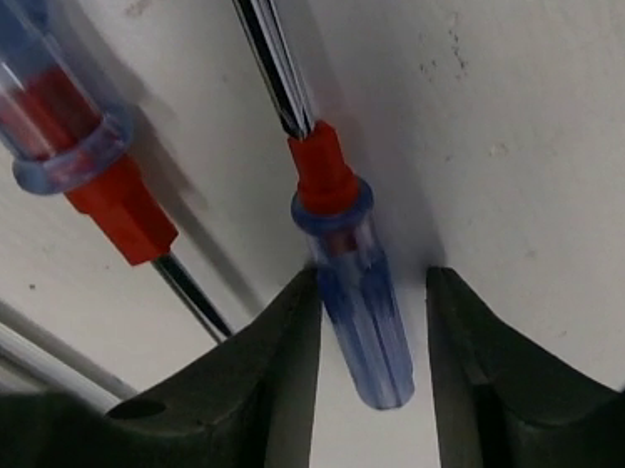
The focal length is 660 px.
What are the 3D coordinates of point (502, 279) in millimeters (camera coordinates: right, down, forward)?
(44, 11, 149)

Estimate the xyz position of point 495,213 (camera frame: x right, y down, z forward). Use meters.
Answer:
(0.038, -0.004, 0.135)

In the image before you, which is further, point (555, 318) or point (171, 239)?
point (555, 318)

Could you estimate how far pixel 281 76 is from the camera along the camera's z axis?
0.344 feet

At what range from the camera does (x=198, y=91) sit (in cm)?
11.6

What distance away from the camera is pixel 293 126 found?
0.366 ft

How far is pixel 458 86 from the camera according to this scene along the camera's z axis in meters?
0.114

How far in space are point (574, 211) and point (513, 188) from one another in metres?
0.016

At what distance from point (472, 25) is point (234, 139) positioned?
0.047 meters

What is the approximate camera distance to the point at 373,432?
19.4 cm

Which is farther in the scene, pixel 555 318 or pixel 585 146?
pixel 555 318

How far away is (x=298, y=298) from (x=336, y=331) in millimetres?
28

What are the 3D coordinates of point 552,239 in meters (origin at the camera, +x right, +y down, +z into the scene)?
(0.052, 0.001, 0.140)

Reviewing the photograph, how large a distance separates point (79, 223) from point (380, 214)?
6.1cm

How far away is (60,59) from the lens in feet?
0.342

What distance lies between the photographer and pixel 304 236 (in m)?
0.129

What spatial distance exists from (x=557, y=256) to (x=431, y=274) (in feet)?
0.098

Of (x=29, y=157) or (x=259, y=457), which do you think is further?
(x=29, y=157)

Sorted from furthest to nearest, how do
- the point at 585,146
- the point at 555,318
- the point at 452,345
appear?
the point at 555,318
the point at 585,146
the point at 452,345

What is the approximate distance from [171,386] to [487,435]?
0.041 metres

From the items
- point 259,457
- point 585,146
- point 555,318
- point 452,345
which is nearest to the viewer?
point 259,457

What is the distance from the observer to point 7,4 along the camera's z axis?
0.318ft

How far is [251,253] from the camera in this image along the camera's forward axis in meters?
0.143
